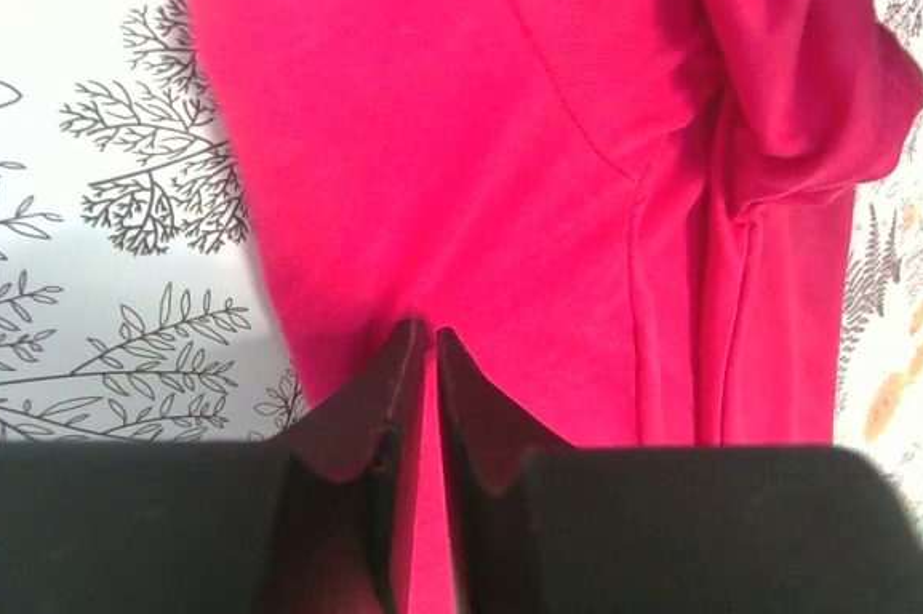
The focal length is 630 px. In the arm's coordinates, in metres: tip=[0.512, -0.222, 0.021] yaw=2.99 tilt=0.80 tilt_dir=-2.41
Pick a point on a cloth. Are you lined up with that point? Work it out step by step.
Cloth: at (565, 119)
Where the gripper would land if lowered vertically: (424, 337)
Error right in the image ~ 0.047 m
Error up in the image ~ 0.049 m
Image right, in the arm's axes = (cos(yaw), sin(yaw)) = (cos(2.99), sin(2.99)) = (-0.989, 0.151)
Image up, in the arm's axes = (-sin(yaw), cos(yaw)) = (-0.151, -0.989)
Move = error right * image right + error up * image up = 0.047 * (-0.989, 0.151) + 0.049 * (-0.151, -0.989) = (-0.054, -0.041) m
Target = tip + move = (0.512, -0.222) + (-0.054, -0.041) = (0.458, -0.263) m
Length of the move = sqrt((-0.054)**2 + (-0.041)**2) = 0.068 m
Lined up (within 0.02 m)? 0.068 >= 0.02, so no
